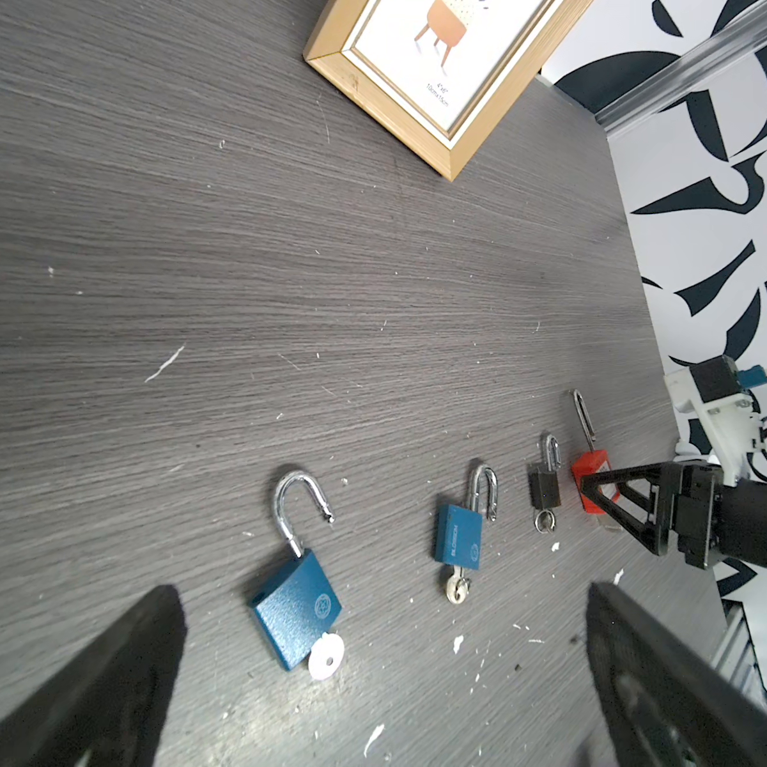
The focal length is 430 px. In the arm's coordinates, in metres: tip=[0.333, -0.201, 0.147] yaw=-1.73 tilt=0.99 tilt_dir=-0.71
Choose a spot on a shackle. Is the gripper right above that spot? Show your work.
Shackle: at (294, 477)
Where the gripper would land: (190, 569)
Gap right in the image ≈ 0.046 m
Gap up in the image ≈ 0.040 m
Image right, in the arm's axes = (cos(yaw), sin(yaw)) = (cos(-1.73), sin(-1.73)) = (-0.159, -0.987)
Image up, in the arm's axes = (-sin(yaw), cos(yaw)) = (0.987, -0.159)
Move = gap right * image right + gap up * image up = 0.046 * (-0.159, -0.987) + 0.040 * (0.987, -0.159) = (0.032, -0.052) m
New position = tip + move = (0.333, -0.201) + (0.032, -0.052) = (0.365, -0.253) m
Length of the move = sqrt(0.032^2 + (-0.052)^2) = 0.061 m
Lined up (within 0.02 m)? 0.061 >= 0.02, so no
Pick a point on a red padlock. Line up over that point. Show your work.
Red padlock: at (592, 461)
Where the gripper would land: (190, 569)
Gap right in the image ≈ 0.355 m
Gap up in the image ≈ 0.067 m
Image right, in the arm's axes = (cos(yaw), sin(yaw)) = (cos(-1.73), sin(-1.73)) = (-0.159, -0.987)
Image up, in the arm's axes = (-sin(yaw), cos(yaw)) = (0.987, -0.159)
Move = gap right * image right + gap up * image up = 0.355 * (-0.159, -0.987) + 0.067 * (0.987, -0.159) = (0.010, -0.361) m
New position = tip + move = (0.333, -0.201) + (0.010, -0.361) = (0.343, -0.562) m
Length of the move = sqrt(0.010^2 + (-0.361)^2) = 0.361 m
Already lined up (within 0.02 m)? 0.361 >= 0.02, so no
